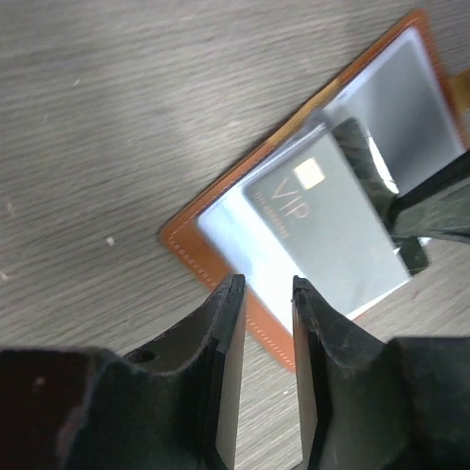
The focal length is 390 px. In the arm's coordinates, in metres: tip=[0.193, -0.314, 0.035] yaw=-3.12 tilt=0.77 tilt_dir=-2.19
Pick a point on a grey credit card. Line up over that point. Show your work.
Grey credit card: pixel (310, 200)
Going straight down, the gripper lands at: (245, 268)
Gap right in the picture ≈ 0.026 m
Gap up in the picture ≈ 0.029 m
Picture right, in the arm's axes = (cos(yaw), sin(yaw)) = (cos(-3.12), sin(-3.12)) = (-1.000, -0.022)
Picture up, in the arm's axes = (-sin(yaw), cos(yaw)) = (0.022, -1.000)
Move = gap right × picture right + gap up × picture up = 0.026 × (-1.000, -0.022) + 0.029 × (0.022, -1.000) = (-0.025, -0.030) m
New position = tip + move = (0.193, -0.314) + (-0.025, -0.030) = (0.168, -0.344) m
Length of the move = √((-0.025)² + (-0.030)²) = 0.039 m
Lined up already (within 0.02 m)? 0.039 ≥ 0.02, so no
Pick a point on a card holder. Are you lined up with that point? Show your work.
Card holder: pixel (228, 230)
Going straight down, the gripper lands at: (245, 268)
Gap right in the picture ≈ -0.007 m
Gap up in the picture ≈ 0.017 m
Picture right, in the arm's axes = (cos(yaw), sin(yaw)) = (cos(-3.12), sin(-3.12)) = (-1.000, -0.022)
Picture up, in the arm's axes = (-sin(yaw), cos(yaw)) = (0.022, -1.000)
Move = gap right × picture right + gap up × picture up = -0.007 × (-1.000, -0.022) + 0.017 × (0.022, -1.000) = (0.007, -0.017) m
New position = tip + move = (0.193, -0.314) + (0.007, -0.017) = (0.200, -0.331) m
Length of the move = √(0.007² + (-0.017)²) = 0.018 m
Lined up (within 0.02 m)? 0.018 < 0.02, so yes
